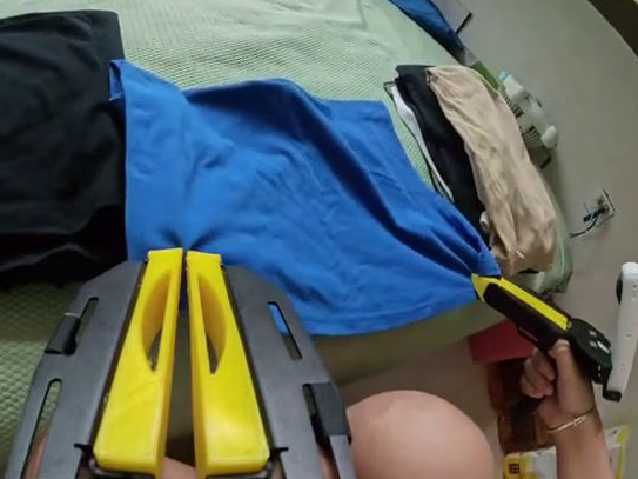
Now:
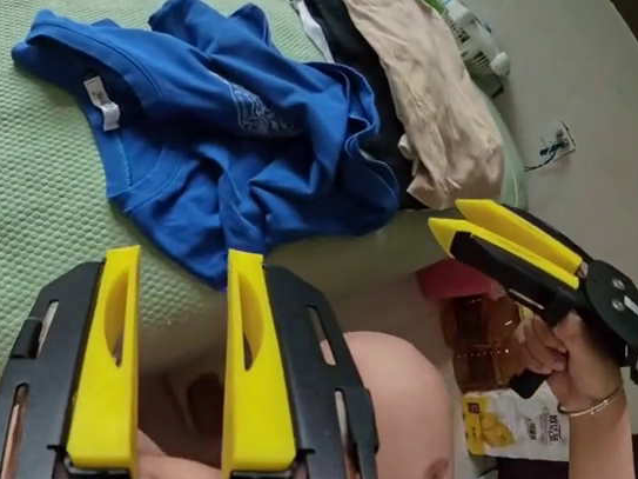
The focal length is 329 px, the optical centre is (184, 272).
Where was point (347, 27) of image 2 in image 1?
[437, 116]
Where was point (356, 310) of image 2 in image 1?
[413, 369]
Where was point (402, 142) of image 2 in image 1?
[482, 219]
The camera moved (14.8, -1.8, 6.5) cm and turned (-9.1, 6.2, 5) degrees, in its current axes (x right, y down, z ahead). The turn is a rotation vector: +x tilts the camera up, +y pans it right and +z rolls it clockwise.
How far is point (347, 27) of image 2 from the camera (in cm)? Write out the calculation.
In image 1: (437, 116)
Lens distortion: too large to triangulate
Depth by eye ≈ 44.6 cm
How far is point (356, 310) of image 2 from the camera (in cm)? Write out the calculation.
In image 1: (413, 369)
Lens distortion: too large to triangulate
Depth by eye ≈ 115.9 cm
